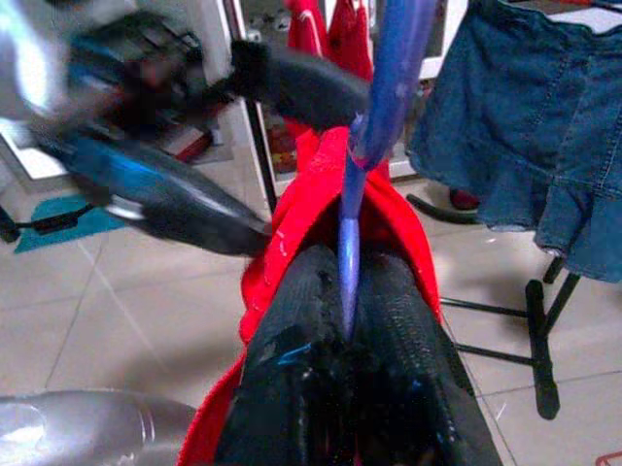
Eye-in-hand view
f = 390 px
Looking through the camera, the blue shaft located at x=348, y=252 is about 0.07m away.
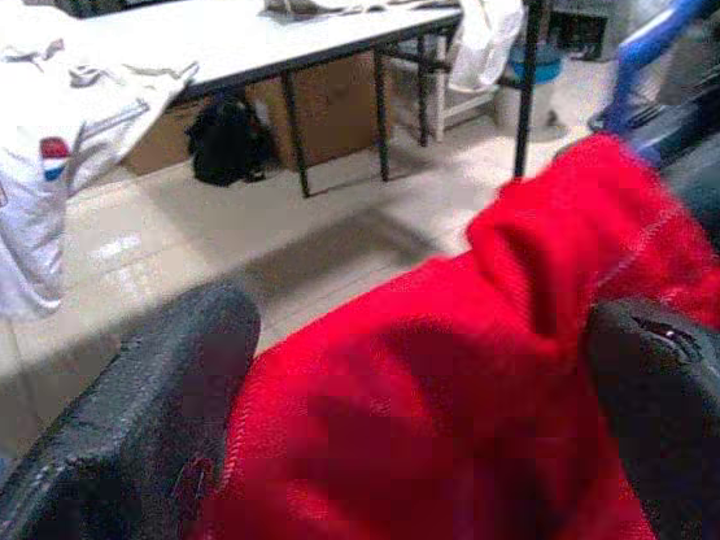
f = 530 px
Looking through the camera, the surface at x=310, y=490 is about 0.09m away.
